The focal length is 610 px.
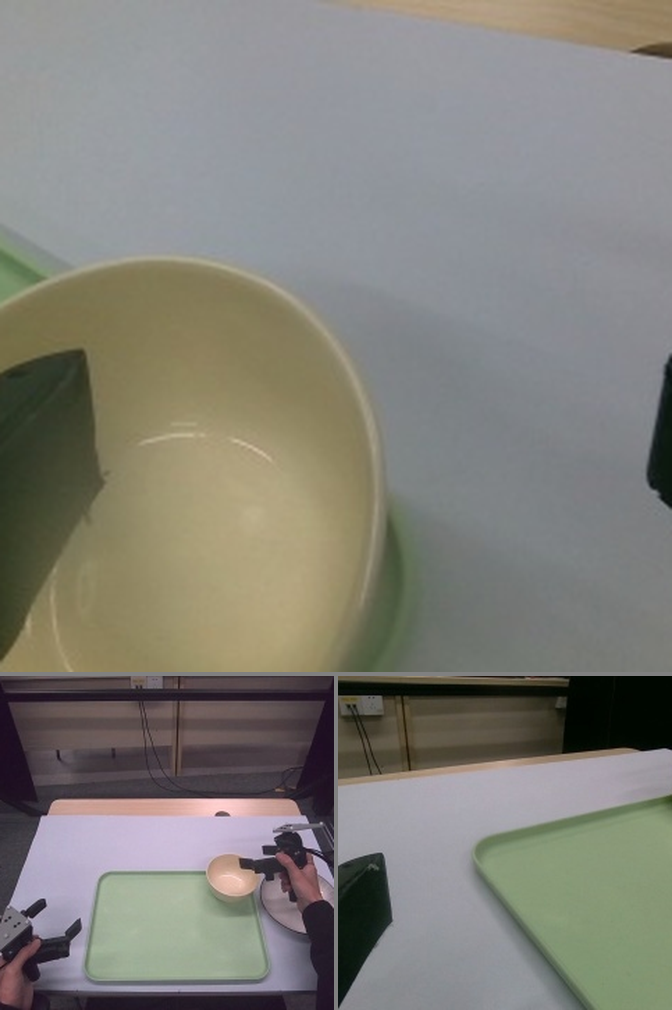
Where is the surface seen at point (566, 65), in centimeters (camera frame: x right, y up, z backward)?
(9.7, 11.4, -25.9)

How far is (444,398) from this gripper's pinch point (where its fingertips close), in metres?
0.075

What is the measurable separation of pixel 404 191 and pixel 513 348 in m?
0.081

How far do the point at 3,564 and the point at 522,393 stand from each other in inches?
5.67

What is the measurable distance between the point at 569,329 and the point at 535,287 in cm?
1.9

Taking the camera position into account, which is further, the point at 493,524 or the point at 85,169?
the point at 85,169

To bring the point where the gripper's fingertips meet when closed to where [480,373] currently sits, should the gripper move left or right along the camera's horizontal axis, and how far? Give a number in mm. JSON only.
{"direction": "right", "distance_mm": 38}

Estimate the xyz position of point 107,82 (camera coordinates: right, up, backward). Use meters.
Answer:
(-0.125, 0.139, -0.328)

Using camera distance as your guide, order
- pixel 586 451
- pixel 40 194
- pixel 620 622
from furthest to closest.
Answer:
pixel 40 194 > pixel 586 451 > pixel 620 622

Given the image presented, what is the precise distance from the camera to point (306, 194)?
0.244 m

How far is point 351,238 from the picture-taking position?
0.225 metres

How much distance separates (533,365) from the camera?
18.2 centimetres

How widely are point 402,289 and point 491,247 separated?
34mm

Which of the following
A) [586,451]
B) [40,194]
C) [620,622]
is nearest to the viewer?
[620,622]

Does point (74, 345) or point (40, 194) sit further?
point (40, 194)

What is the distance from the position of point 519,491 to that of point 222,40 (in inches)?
11.18

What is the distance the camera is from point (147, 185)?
26.8cm

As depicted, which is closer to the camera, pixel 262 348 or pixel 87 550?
pixel 262 348

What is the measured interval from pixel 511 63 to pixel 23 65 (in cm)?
28.8

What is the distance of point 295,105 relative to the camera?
28.1cm

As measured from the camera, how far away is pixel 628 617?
142mm

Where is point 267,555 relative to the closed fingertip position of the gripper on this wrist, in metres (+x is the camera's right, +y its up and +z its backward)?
(-0.023, -0.050, -0.049)

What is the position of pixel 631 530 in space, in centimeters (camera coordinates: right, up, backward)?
(7.3, -4.8, -15.2)

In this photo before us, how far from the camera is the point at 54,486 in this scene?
77mm

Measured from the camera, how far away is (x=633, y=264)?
195mm

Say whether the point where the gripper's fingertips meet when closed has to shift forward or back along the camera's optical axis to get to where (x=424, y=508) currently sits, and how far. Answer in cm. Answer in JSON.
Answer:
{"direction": "forward", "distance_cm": 5.3}

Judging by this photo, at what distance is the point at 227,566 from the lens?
162 millimetres
